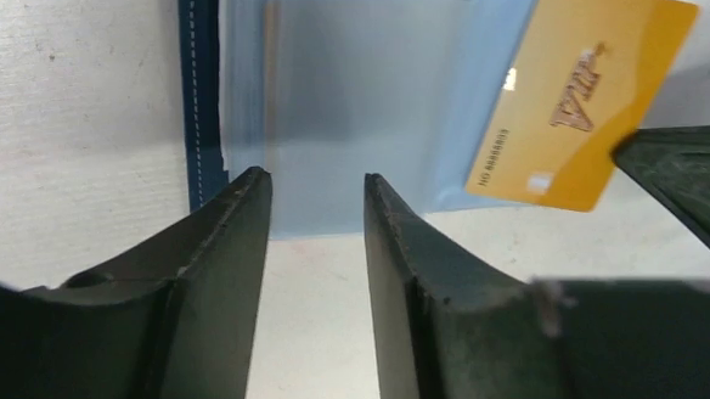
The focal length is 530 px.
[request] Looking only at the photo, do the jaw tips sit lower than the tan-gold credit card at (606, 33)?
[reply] yes
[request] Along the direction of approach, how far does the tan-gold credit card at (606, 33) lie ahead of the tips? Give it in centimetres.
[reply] 5.3 centimetres
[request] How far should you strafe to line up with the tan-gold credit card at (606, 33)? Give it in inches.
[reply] 3.8 inches right
